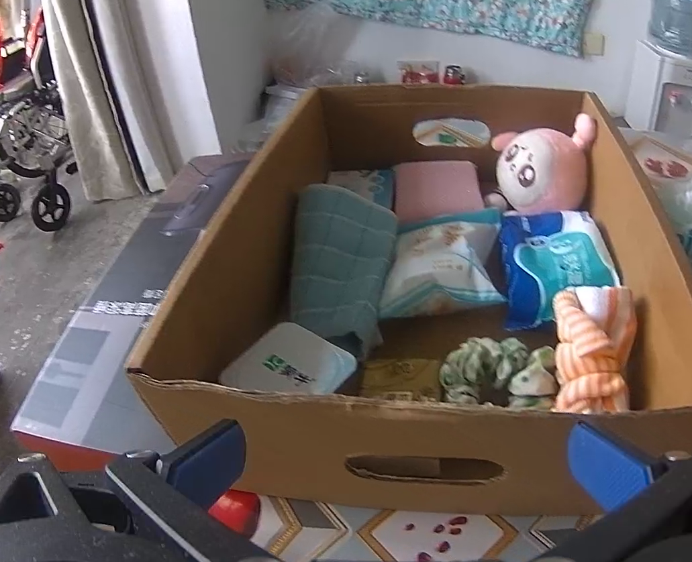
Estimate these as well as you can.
lens-to-spot at [243, 192] distance (cm)	33
lens-to-spot at [354, 196] distance (cm)	41
lens-to-spot at [161, 440] distance (cm)	38
lens-to-spot at [233, 21] distance (cm)	150
lens-to-spot at [337, 147] distance (cm)	54
lens-to-spot at [603, 545] distance (cm)	6
